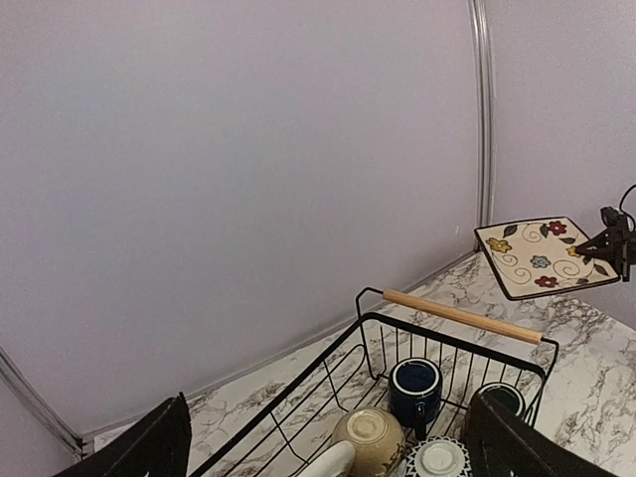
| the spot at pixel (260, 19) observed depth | 442mm |
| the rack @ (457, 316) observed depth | 440mm |
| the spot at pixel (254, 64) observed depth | 469mm |
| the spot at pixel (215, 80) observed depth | 450mm |
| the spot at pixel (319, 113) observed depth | 558mm |
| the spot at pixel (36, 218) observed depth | 377mm |
